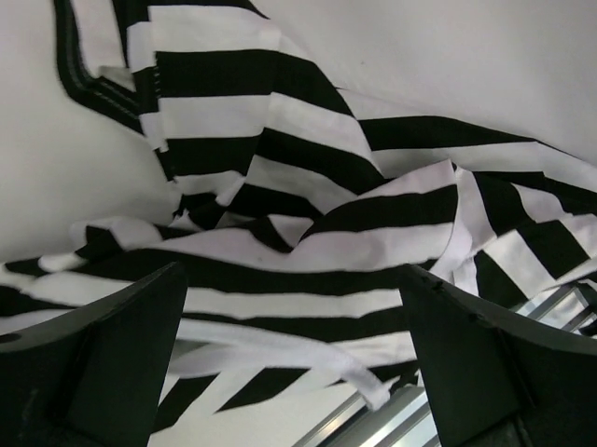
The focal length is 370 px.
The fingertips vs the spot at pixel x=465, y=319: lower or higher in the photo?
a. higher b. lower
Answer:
a
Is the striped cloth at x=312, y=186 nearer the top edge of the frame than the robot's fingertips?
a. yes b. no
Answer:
a
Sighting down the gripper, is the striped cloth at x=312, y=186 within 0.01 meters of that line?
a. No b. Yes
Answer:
a
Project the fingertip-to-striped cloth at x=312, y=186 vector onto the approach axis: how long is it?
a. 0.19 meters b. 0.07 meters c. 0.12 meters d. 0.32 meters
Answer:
b
